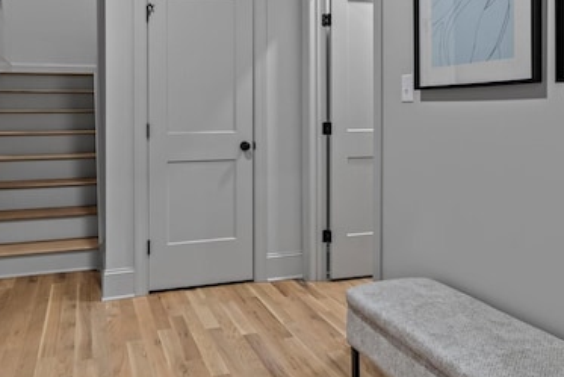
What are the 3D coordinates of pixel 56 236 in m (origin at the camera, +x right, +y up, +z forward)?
(-1.64, -0.35, 3.66)

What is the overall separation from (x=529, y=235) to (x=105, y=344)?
1.92 metres

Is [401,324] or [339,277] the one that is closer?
[401,324]

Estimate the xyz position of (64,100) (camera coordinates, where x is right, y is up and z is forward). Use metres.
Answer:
(-2.11, 0.85, 4.76)

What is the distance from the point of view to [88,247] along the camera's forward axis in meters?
3.60

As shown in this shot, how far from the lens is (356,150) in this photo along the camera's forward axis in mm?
3451

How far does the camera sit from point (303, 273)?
358 centimetres

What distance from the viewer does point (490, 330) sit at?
1.71m

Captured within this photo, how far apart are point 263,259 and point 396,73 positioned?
1586mm

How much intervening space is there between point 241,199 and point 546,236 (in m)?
1.98

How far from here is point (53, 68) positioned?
18.2 feet

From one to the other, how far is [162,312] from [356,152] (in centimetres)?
158

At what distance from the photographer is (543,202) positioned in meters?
1.75

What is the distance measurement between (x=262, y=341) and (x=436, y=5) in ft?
5.72

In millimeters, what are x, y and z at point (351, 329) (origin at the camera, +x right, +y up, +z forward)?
(266, -544, 2110)

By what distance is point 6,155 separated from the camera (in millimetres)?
4105

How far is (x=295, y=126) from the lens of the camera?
3473 mm

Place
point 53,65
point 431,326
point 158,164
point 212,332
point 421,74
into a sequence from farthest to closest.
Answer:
point 53,65
point 158,164
point 212,332
point 421,74
point 431,326

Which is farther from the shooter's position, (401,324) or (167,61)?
(167,61)

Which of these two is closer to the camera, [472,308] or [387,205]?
[472,308]

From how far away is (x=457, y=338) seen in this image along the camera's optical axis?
5.45 ft

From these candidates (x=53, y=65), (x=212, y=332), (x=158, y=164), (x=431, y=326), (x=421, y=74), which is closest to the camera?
(x=431, y=326)

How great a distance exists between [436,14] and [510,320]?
122cm
